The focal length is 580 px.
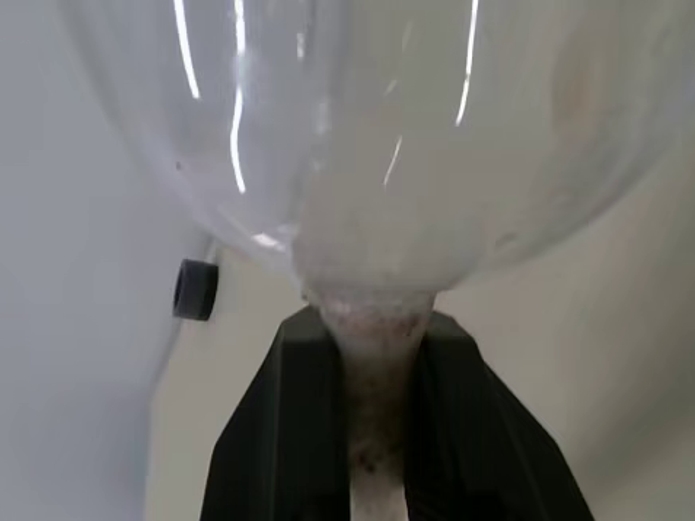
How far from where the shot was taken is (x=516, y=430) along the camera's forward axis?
0.067 m

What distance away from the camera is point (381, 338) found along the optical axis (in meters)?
0.072

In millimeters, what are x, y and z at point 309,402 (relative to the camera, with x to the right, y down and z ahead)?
(-4, 16, 64)

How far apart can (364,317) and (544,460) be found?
0.026 m

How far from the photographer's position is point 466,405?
68 millimetres

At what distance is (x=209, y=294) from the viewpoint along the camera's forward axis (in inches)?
22.05

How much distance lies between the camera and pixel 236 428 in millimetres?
64

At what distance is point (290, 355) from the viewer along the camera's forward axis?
0.228 ft

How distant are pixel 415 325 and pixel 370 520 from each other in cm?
3.1

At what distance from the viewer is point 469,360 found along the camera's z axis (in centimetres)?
7.4

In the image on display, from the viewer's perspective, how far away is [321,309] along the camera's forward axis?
6.9 cm

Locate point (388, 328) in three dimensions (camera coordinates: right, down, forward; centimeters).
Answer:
(0.5, 0.8, 7.1)

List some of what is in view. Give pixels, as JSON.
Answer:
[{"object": "wine glass", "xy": [382, 90]}]
